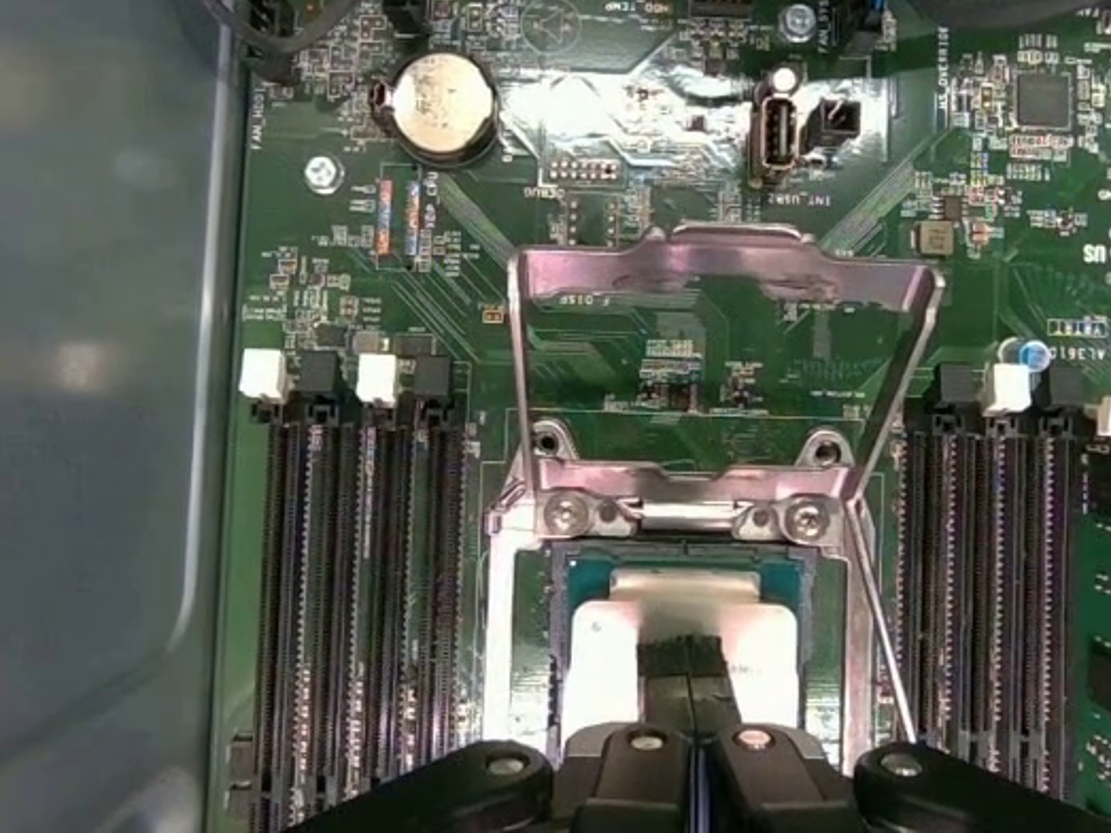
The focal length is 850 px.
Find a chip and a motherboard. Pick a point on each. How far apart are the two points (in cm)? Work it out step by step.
Chip: at (1044, 94), depth ≈ 17.3 cm
Motherboard: at (1067, 419), depth ≈ 15.9 cm
Difference in the image plane ≈ 6.6 cm
Depth difference = 17.3 − 15.9 = 1.4 cm
Straight-line distance = √(difference in the image plane² + depth difference²) = √(6.6² + 1.4²) = 6.7 cm
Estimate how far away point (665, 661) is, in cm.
14.7
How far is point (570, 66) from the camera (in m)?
0.171
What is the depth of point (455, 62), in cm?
16.5
